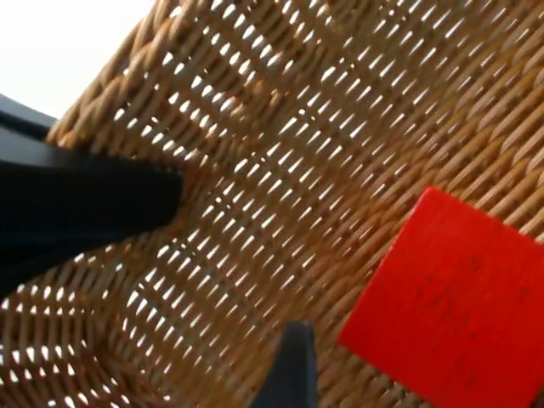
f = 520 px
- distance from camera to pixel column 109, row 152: 0.155 metres
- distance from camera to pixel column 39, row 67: 0.362 metres
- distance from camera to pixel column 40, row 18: 0.376 metres
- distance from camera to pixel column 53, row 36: 0.369 metres
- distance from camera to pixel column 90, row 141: 0.149 metres
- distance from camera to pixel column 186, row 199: 0.191 metres
